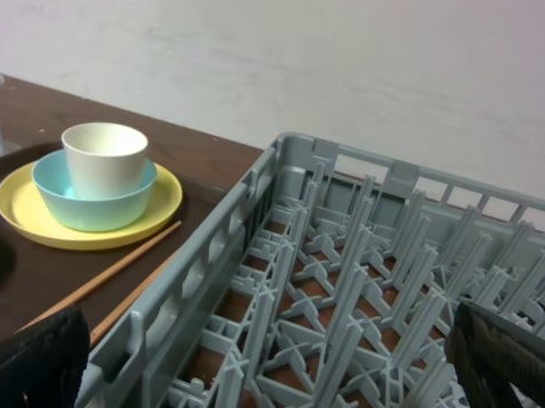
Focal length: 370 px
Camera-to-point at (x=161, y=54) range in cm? about 61.4 cm
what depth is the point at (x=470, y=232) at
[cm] about 41.3 cm
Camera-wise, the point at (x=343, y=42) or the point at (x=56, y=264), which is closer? the point at (x=56, y=264)
